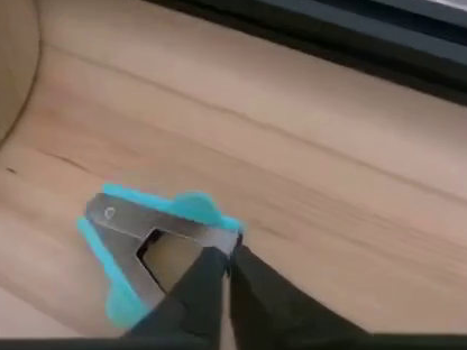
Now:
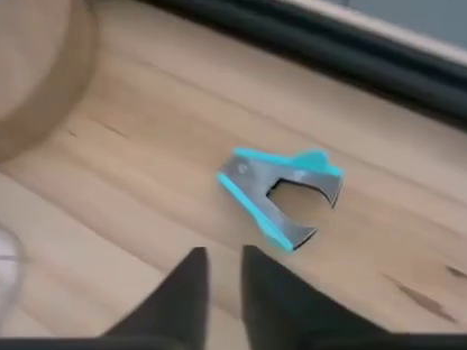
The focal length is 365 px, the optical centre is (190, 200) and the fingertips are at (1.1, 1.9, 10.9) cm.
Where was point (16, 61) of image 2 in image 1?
out of view
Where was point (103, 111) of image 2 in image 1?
[53, 136]
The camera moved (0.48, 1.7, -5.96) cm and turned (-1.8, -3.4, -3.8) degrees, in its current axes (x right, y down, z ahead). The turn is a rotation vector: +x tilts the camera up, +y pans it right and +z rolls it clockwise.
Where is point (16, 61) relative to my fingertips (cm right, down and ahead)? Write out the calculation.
In image 1: out of view, so can't triangulate
Depth by eye ≈ 19.4 cm
Right of the camera ≈ -9.4 cm
Down from the camera ≈ -7.5 cm
Offset = (right, down, depth) − fingertips = (-9.4, -7.5, 19.4) − (1.1, 1.9, 10.9) = (-10.5, -9.4, 8.5) cm
Would closing now pinch that exact spot? no
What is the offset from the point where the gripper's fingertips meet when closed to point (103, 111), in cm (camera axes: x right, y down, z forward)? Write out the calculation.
In image 1: (53, 136)
Lens distortion: small
Corrected for the turn = (53, 136) rotated by (1.8, 3.4, 3.8) degrees = (81, 117)
Disparity in x = 81 − 103 = -22 px
Pixels from centre = 81 − 190 = -109 px
Depth = (focal length × move right − pixels from centre × move ahead) / disparity = (365 × 0.48 − (-109) × (-5.96)) / (-22) = (175.2 − 649.64) / (-22) = -474.44 / (-22) = 21.6 cm
Right of the camera = (x − centre x) × depth / focal length = (103 − 190) × 21.6 / 365 = -5.1 cm
Down from the camera = (y − centre y) × depth / focal length = (111 − 200) × 21.6 / 365 = -5.3 cm
Offset = (right, down, depth) − fingertips = (-5.1, -5.3, 21.6) − (1.1, 1.9, 10.9) = (-6.2, -7.2, 10.7) cm
Would closing now pinch that exact spot? no
